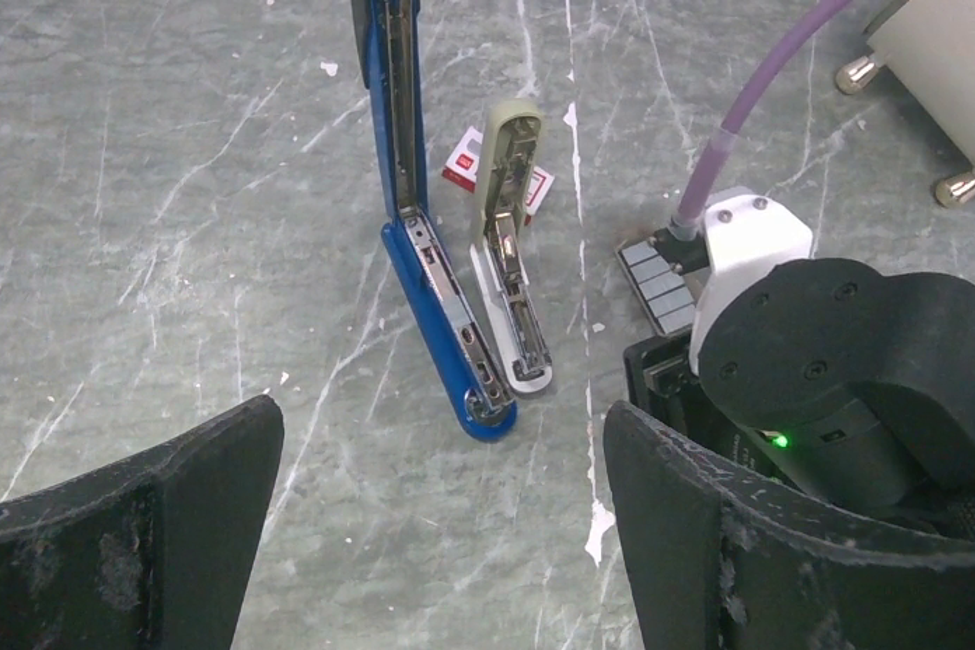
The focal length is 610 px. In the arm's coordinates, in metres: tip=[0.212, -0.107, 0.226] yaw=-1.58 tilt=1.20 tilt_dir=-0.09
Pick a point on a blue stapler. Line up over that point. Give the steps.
Blue stapler: at (398, 90)
Where the gripper would land: (375, 478)
Gap right in the picture: about -0.008 m (as if seen from straight overhead; perspective puts the point's pixel right of the landing spot)
Gap up in the picture: about 0.185 m
Picture right, in the arm's axes = (cos(yaw), sin(yaw)) = (cos(-1.58), sin(-1.58)) = (-0.009, -1.000)
Picture up, in the arm's axes = (-sin(yaw), cos(yaw)) = (1.000, -0.009)
Move = gap right * picture right + gap up * picture up = -0.008 * (-0.009, -1.000) + 0.185 * (1.000, -0.009) = (0.185, 0.006) m
New position = tip + move = (0.212, -0.107) + (0.185, 0.006) = (0.397, -0.101) m
Length of the move = sqrt(0.185^2 + 0.006^2) = 0.185 m
Already lined up (within 0.02 m)? 0.185 >= 0.02, so no
